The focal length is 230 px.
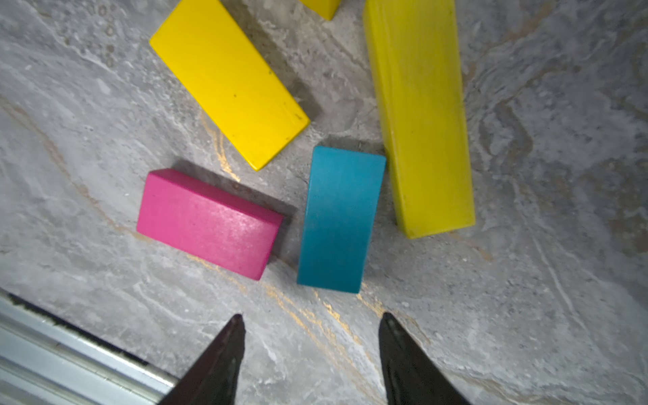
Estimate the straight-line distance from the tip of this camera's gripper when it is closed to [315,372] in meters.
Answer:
0.059

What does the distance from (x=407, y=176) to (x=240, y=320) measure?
8.7cm

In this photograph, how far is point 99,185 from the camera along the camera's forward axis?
0.115 m

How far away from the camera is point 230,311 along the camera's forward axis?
128mm

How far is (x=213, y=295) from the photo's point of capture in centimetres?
12.6

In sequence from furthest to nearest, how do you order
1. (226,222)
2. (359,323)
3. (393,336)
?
(359,323), (226,222), (393,336)

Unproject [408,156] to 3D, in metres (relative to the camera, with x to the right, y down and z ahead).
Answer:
(0.038, -0.016, 0.093)

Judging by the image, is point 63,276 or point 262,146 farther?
point 63,276

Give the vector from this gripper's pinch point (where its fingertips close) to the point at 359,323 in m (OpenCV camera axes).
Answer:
(0.024, 0.014, 0.030)

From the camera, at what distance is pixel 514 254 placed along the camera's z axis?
113 millimetres

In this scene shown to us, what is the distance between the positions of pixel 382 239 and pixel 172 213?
0.100m

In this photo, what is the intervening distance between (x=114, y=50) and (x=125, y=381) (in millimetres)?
175

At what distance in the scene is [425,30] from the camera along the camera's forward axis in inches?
3.25

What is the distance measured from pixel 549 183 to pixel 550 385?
110 mm

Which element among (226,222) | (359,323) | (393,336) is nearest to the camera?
(393,336)

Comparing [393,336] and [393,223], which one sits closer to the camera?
[393,336]

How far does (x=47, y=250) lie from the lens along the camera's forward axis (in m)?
0.125

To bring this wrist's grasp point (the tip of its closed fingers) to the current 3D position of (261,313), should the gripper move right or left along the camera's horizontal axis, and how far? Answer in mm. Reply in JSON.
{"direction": "left", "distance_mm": 30}

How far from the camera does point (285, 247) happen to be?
11.9cm

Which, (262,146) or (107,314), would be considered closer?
(262,146)

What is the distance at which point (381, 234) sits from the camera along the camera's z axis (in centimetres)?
11.5

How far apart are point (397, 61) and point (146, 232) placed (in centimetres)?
12.6

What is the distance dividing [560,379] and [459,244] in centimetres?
9.9

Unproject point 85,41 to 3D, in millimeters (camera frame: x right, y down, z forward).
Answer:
(-103, -65, 101)

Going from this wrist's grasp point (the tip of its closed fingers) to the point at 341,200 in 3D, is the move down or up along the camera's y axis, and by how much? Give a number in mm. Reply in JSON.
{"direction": "up", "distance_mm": 50}

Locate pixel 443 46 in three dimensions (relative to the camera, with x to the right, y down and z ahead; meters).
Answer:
(0.047, -0.052, 0.083)

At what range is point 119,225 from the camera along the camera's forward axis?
12.0 centimetres
